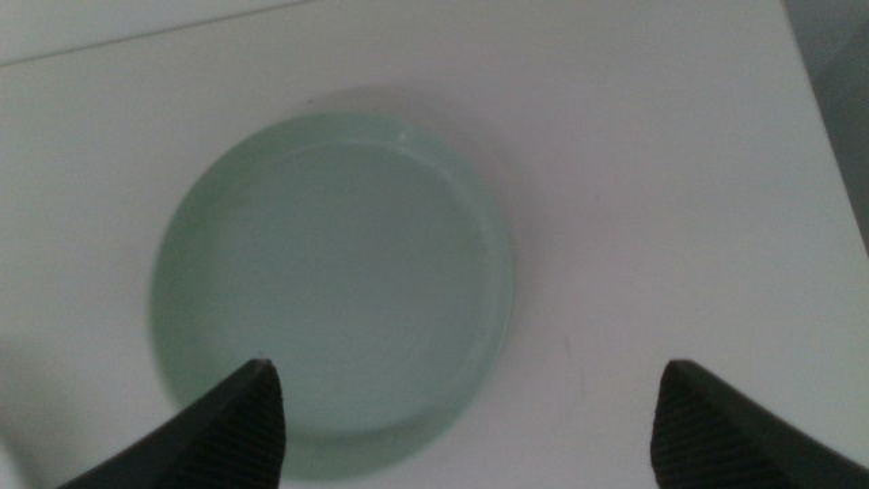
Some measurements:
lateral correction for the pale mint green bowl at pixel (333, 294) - left
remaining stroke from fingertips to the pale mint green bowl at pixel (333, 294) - 188 mm
